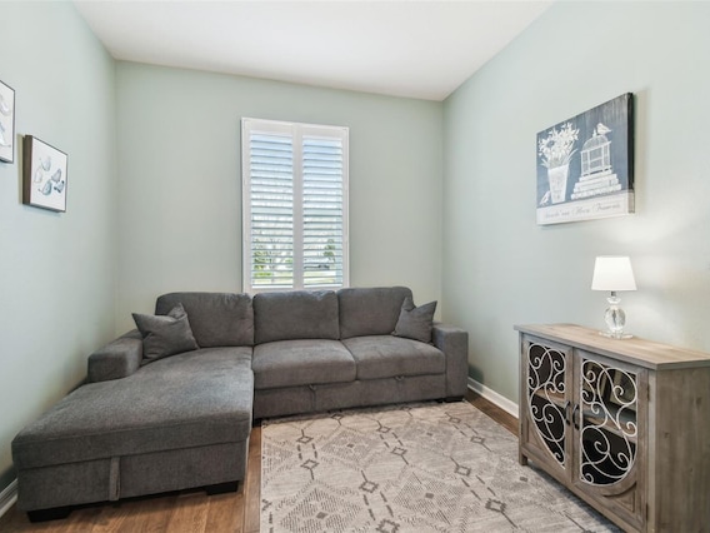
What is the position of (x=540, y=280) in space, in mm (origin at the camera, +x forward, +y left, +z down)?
(2582, -1334, 104)

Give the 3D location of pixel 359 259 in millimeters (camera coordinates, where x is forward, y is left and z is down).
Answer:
(3715, -44, -70)

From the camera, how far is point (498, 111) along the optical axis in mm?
3009

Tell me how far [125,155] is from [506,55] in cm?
334

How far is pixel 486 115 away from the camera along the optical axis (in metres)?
3.16

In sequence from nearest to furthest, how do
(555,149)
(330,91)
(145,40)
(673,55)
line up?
(673,55)
(555,149)
(145,40)
(330,91)

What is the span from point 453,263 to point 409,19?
7.14 ft

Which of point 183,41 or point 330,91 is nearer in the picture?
point 183,41

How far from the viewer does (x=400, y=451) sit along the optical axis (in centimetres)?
224

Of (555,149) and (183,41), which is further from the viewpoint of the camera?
(183,41)

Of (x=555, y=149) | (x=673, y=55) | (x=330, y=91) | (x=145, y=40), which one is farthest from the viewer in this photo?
(x=330, y=91)

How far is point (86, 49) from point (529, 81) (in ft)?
10.6

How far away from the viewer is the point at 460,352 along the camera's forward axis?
2.99 m

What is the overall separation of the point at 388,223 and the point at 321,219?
715 mm

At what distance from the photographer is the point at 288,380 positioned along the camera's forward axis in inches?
103

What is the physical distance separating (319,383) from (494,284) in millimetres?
1680

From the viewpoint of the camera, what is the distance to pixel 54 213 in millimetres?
2164

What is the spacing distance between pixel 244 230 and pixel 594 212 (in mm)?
2764

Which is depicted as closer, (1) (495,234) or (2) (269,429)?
(2) (269,429)

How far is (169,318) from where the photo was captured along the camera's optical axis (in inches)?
109

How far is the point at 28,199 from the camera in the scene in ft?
6.11

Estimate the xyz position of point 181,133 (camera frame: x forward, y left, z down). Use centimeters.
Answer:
(325, 158, -122)

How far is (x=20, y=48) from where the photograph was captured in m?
1.82
